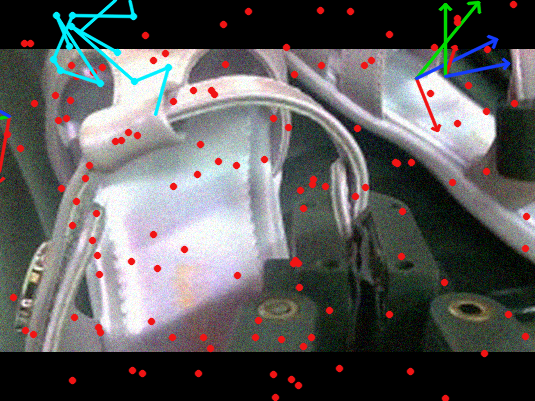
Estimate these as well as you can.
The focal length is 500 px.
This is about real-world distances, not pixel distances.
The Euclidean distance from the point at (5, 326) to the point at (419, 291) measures 11.0 centimeters.
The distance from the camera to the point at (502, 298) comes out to 16.1 centimeters.
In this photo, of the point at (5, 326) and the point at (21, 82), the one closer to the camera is the point at (5, 326).
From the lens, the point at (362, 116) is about 18.3 centimeters away.
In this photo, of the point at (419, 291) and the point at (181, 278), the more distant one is the point at (181, 278).
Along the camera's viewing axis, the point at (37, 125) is 16.8 centimeters out.
